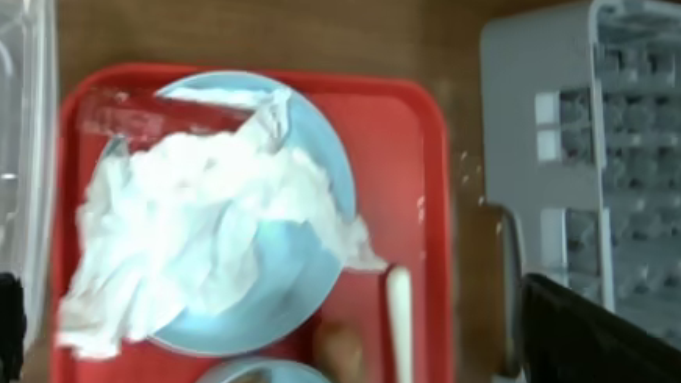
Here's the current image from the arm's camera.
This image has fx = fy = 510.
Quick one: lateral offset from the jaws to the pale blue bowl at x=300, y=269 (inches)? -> 0.8 in to the right.
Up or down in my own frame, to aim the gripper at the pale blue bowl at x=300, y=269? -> Down.
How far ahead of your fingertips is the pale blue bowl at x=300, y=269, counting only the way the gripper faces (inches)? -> 8.4 in.
